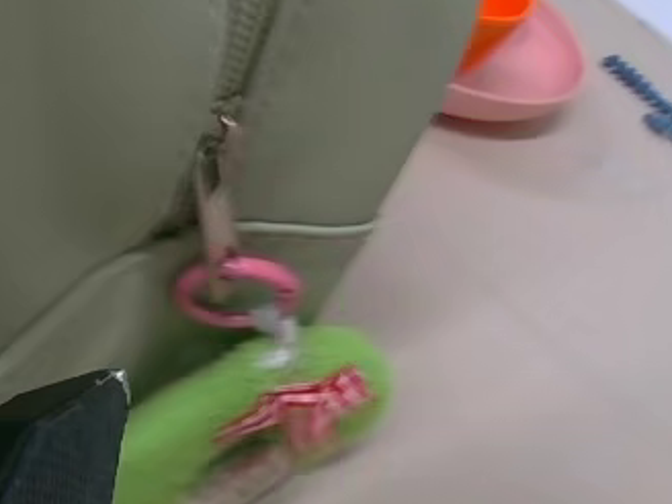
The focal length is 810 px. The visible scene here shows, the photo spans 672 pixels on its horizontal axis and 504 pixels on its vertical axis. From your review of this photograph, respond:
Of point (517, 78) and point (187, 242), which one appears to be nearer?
point (187, 242)

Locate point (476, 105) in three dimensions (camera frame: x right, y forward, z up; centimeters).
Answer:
(7.2, 41.9, 7.4)

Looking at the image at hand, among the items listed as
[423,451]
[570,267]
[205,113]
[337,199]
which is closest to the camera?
[205,113]

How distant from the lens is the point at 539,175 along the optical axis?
0.423m

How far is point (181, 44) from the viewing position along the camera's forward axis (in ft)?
0.417

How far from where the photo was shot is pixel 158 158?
0.138 metres

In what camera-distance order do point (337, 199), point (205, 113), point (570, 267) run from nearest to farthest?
point (205, 113), point (337, 199), point (570, 267)

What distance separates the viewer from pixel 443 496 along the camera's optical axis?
9.63 inches

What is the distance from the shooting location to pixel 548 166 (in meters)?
0.434

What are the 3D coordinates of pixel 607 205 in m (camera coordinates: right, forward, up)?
(0.143, 0.428, 0.024)

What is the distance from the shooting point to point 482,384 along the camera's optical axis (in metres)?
0.288

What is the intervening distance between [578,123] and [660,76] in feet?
0.490

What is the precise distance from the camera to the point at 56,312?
5.80 inches

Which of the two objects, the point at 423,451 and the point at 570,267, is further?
the point at 570,267

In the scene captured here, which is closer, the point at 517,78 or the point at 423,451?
the point at 423,451

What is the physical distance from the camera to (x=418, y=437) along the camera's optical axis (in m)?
0.258

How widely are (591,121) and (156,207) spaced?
1.316ft

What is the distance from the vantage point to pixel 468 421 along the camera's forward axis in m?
0.271

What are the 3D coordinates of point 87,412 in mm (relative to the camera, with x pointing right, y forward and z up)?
(-27, 88, -18)

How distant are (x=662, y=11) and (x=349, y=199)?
552 millimetres

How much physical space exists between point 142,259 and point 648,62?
0.538 metres
